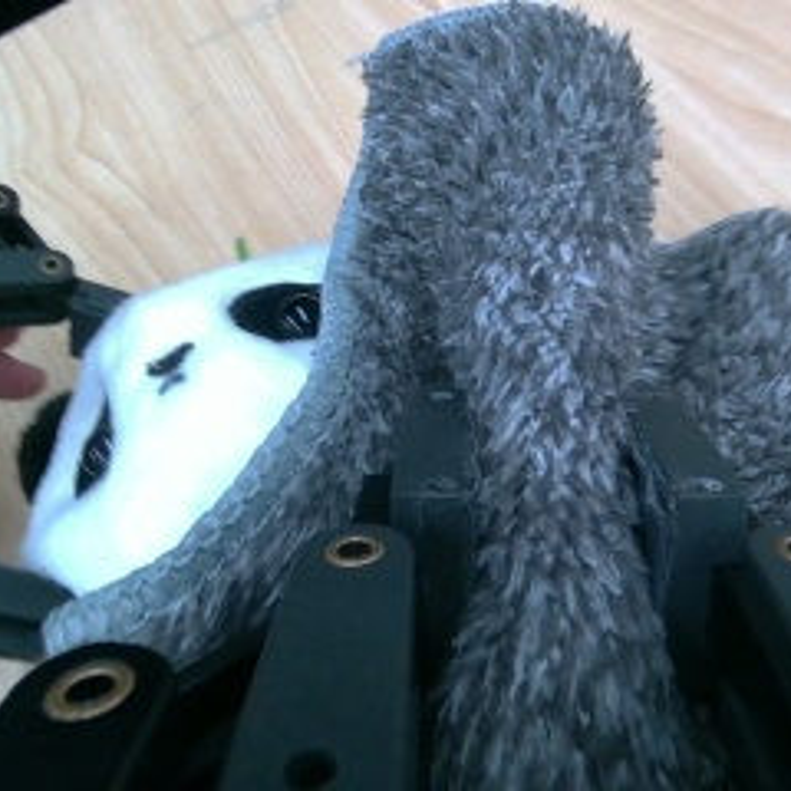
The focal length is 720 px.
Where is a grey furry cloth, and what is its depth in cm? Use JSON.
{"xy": [502, 278], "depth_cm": 9.7}
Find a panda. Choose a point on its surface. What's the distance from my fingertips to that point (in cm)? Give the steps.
Where the fingertips would meet: at (536, 436), depth ≈ 11.2 cm
Panda: at (140, 446), depth ≈ 12.6 cm
Ahead = object depth - fingertip depth = 12.6 - 11.2 = 1.4 cm
Right of the fingertips ≈ -6.9 cm
Down from the fingertips ≈ 0.3 cm
Total distance = √(ahead² + right² + down²) = √(1.4² + (-6.9)² + 0.3²) = 7.0 cm
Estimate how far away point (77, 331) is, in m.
0.17
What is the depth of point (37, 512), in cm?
14.7
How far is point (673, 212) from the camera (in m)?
0.25
